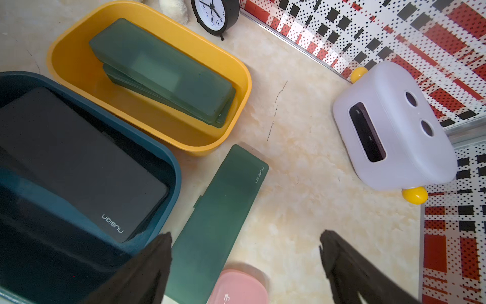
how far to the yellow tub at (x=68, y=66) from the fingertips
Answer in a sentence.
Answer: The straight-line distance between the gripper tips and the yellow tub at (x=68, y=66) is 317 millimeters.
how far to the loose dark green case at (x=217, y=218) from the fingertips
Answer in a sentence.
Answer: The straight-line distance between the gripper tips and the loose dark green case at (x=217, y=218) is 153 millimeters.
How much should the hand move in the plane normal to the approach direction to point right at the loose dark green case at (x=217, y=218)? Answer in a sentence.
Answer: To line the gripper up with the loose dark green case at (x=217, y=218) in its own frame, it should move 39 millimeters to the left and 99 millimeters down.
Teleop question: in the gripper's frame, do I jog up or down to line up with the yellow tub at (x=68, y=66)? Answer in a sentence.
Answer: In the gripper frame, pointing straight at the yellow tub at (x=68, y=66) requires the gripper to move up.
